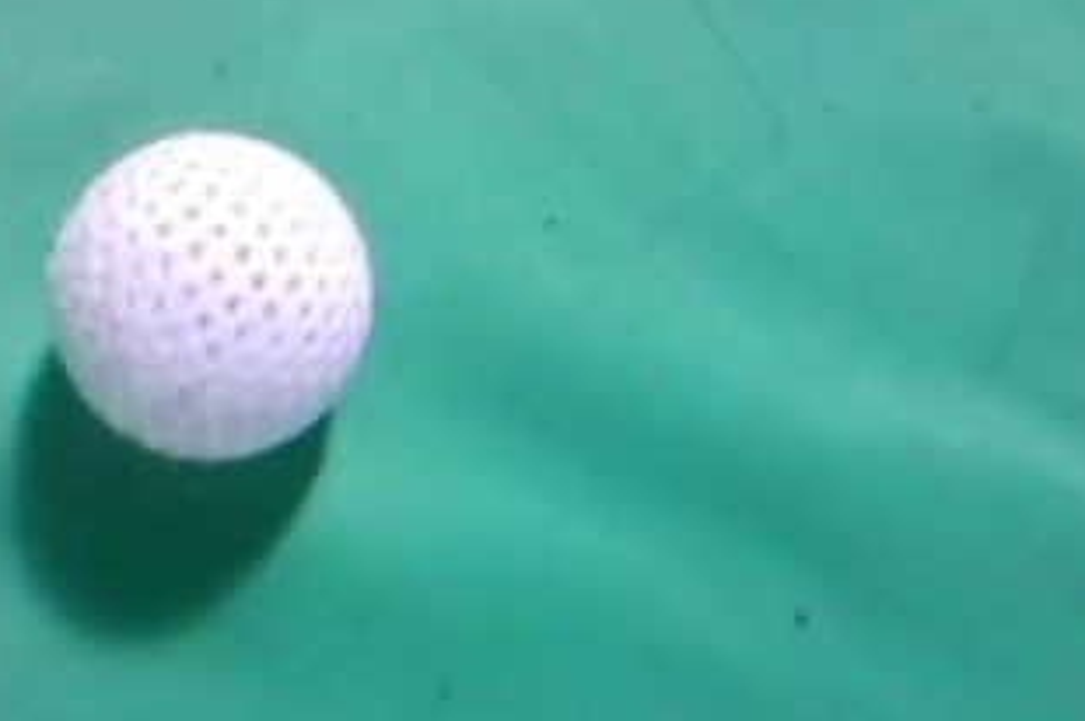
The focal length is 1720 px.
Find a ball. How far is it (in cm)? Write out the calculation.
Location: (208, 295)
Edges: (138, 148), (283, 439)
Span in the image = √((283 - 138)² + (439 - 148)²) = 325 px
Actual span ≈ 3.9 cm
Depth = focal length · actual span / span in the image = 1720 · 3.9 / 325 = 20.6 cm
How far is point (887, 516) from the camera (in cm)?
23.4
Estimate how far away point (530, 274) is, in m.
0.236
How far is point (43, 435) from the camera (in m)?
0.234
